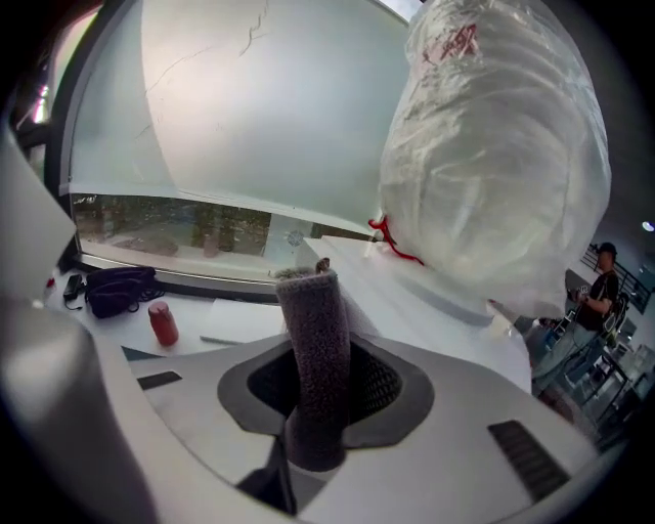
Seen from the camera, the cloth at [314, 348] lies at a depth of 6.9 centimetres.
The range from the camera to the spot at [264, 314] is 59.2 centimetres.
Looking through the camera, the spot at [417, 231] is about 13.7 centimetres away.
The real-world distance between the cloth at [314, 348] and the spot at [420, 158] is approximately 15.8 centimetres.
